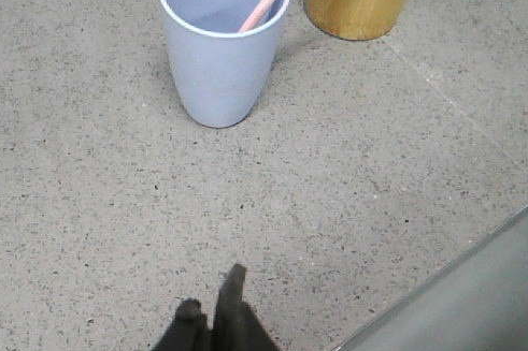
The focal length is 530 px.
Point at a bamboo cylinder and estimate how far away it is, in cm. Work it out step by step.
Position in the image: (354, 12)
Opposite edges: (307, 12), (399, 12)
Span in pixels = 399 - 307 = 92 px
True span ≈ 7.4 cm
Distance = focal length * true span / span in pixels = 530 * 7.4 / 92 = 42.6 cm
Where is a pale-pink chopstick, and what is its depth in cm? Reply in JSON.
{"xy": [254, 19], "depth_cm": 32.5}
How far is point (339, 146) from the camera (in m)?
0.40
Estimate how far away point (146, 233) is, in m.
0.36
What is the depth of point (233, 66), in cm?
31.9
